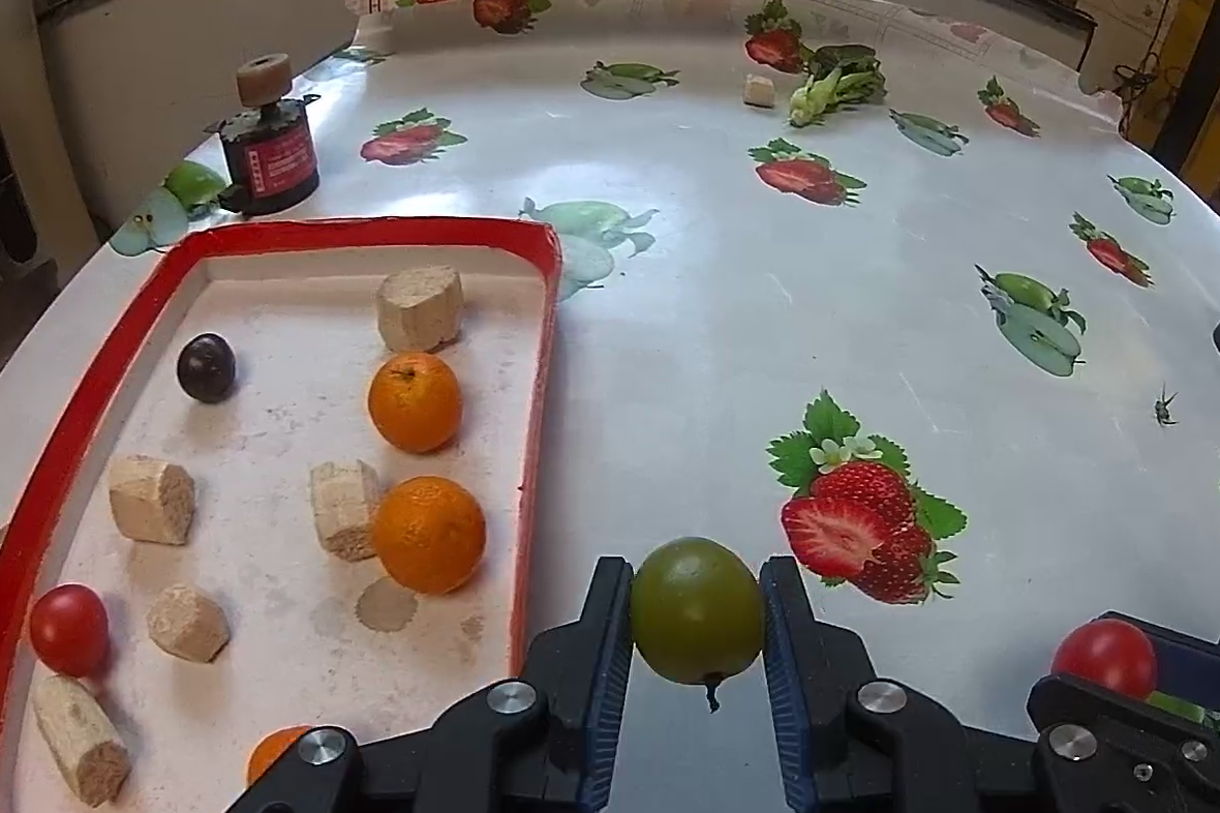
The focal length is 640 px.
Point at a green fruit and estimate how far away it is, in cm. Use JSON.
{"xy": [694, 603], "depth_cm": 10.8}
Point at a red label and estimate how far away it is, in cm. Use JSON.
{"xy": [280, 164], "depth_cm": 29.7}
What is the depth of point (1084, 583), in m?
0.219
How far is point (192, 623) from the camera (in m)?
0.140
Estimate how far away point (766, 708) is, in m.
0.177
